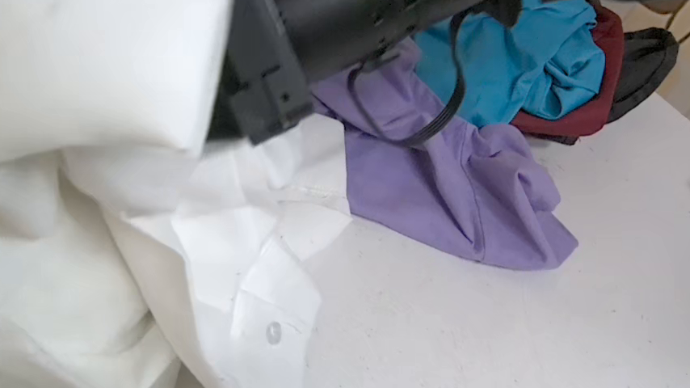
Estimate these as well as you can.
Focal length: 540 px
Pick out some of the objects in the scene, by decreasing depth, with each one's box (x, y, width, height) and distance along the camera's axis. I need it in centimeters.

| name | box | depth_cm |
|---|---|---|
| dark red cloth | [511, 6, 114, 132] | 54.0 |
| purple cloth | [312, 40, 265, 229] | 42.4 |

